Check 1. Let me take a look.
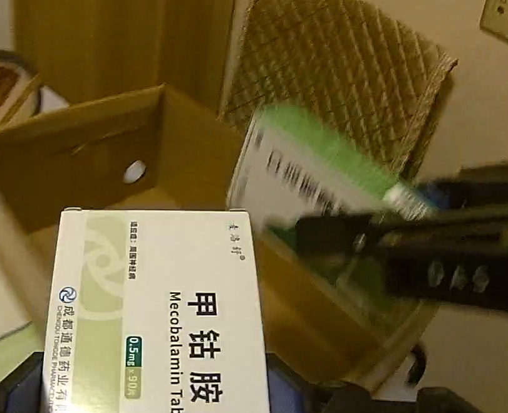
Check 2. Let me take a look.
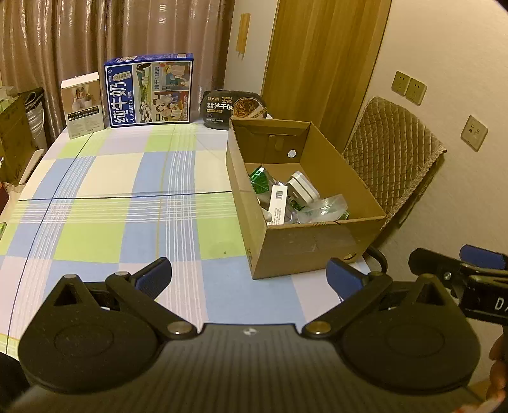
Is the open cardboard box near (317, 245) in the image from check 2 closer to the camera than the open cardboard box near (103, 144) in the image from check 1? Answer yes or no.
Yes
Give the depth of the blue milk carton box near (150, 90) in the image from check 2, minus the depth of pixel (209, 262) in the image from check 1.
47.6 cm
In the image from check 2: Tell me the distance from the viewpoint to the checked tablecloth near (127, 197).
46.7 cm
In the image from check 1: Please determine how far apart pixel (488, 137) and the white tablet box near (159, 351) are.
74.6 cm
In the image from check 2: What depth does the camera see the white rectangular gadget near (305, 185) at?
41.5 cm
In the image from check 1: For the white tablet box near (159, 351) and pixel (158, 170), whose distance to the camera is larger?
Pixel (158, 170)
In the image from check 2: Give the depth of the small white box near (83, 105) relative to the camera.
55.3 cm
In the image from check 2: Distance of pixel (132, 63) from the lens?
54.0 cm
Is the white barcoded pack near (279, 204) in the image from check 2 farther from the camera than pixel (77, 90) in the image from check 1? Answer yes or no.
No
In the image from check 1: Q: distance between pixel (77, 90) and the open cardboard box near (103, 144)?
41.7 cm
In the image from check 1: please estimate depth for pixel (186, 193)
49.5 cm
